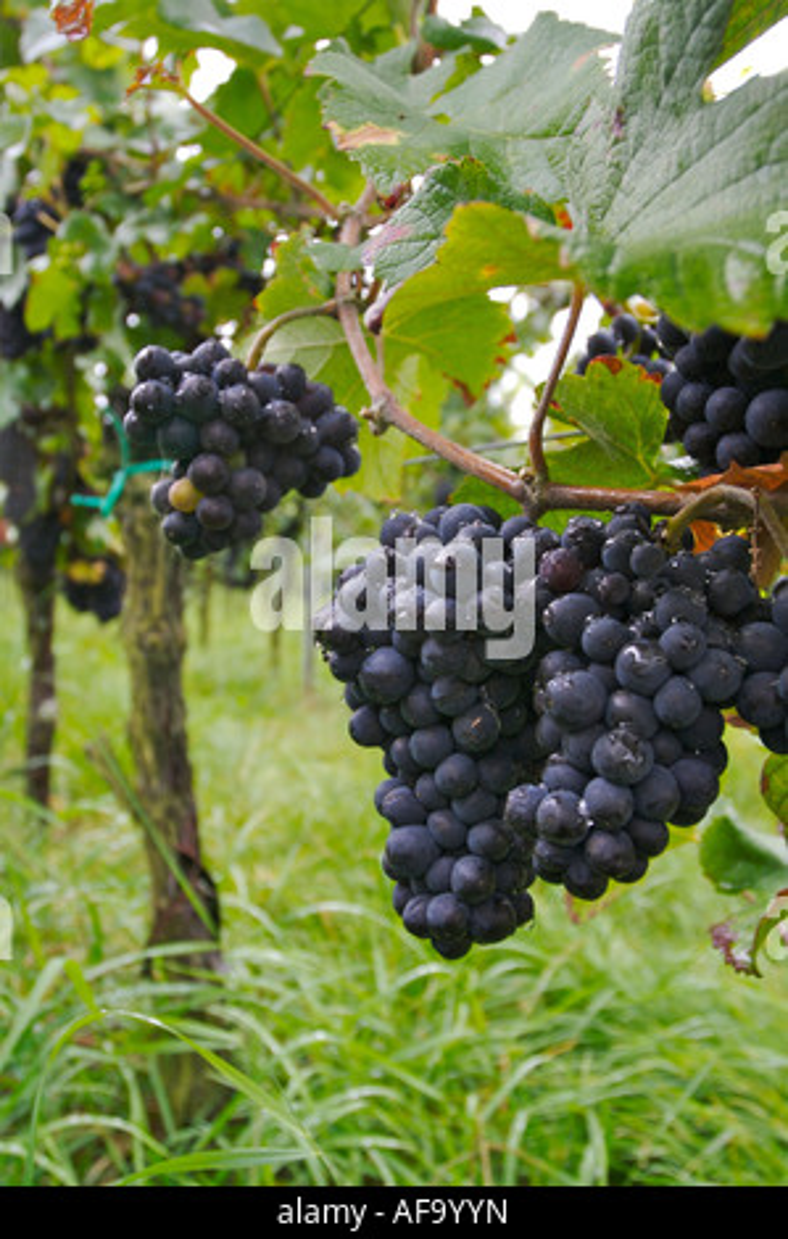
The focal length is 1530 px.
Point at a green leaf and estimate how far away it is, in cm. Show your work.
Location: (467, 112)
Opposite edges: (328, 122), (607, 88)
Apparent span = √((607 - 328)² + (122 - 88)²) = 281 px
True span ≈ 8.6 cm
Depth = focal length × true span / apparent span = 1530 × 8.6 / 281 = 46.8 cm
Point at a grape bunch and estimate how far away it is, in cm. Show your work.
Location: (438, 720)
Opposite edges: (412, 515), (465, 952)
Apparent span = √((465 - 412)² + (952 - 515)²) = 440 px
True span ≈ 12.1 cm
Depth = focal length × true span / apparent span = 1530 × 12.1 / 440 = 42.1 cm
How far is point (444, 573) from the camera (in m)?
0.40
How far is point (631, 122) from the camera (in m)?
0.38
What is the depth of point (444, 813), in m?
0.43
